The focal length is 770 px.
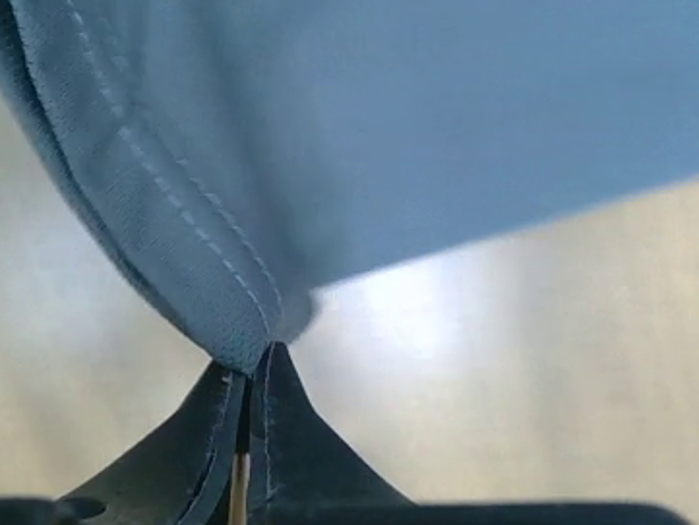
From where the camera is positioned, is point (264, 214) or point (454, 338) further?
point (454, 338)

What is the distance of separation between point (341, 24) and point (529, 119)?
0.175 ft

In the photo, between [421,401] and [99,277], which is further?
[421,401]

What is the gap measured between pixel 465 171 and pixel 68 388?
4.74 inches

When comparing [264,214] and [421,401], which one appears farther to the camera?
[421,401]

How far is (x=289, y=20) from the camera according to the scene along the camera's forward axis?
180 mm

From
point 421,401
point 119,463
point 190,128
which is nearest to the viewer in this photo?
point 119,463

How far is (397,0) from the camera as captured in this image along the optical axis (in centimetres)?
18.2

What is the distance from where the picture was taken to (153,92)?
0.174 meters

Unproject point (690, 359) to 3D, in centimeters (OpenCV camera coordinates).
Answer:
(9.9, 2.8, 23.2)

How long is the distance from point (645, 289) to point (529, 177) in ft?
0.167

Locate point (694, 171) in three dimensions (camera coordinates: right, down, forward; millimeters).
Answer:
(91, -24, 211)

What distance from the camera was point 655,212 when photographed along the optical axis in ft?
0.708

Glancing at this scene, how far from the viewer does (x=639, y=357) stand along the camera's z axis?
0.750 ft

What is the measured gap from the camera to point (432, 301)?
8.37 inches

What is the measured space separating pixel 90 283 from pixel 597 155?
136mm

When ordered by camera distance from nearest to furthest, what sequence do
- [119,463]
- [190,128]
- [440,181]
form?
[119,463] < [190,128] < [440,181]

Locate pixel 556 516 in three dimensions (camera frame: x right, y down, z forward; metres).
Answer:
(0.009, 0.011, 0.034)

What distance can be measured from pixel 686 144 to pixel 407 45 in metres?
0.079

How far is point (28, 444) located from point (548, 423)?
0.489ft

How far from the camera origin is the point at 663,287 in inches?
8.79

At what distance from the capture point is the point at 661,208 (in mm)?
216

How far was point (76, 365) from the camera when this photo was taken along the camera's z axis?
201 millimetres
